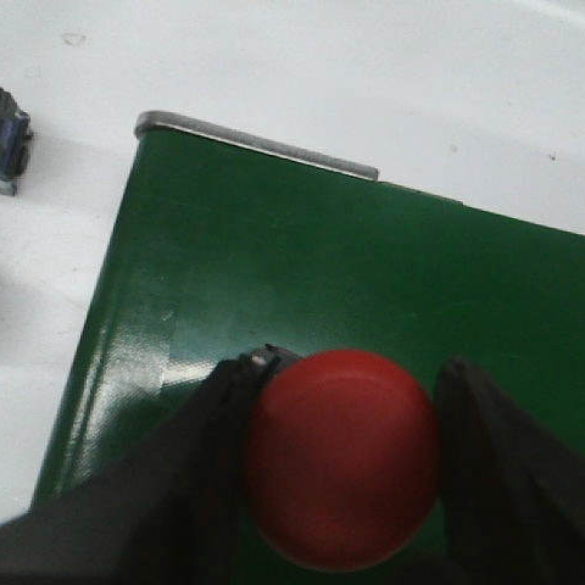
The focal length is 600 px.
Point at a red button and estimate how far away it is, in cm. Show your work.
Pixel: (343, 451)
Edges: (245, 460), (439, 460)
Span in pixels = 439 - 245 = 194 px
Actual span ≈ 3.7 cm
Distance = focal length * actual span / span in pixels = 600 * 3.7 / 194 = 11.4 cm
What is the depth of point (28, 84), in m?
0.255
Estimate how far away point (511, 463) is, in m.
0.085
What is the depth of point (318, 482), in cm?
10.9
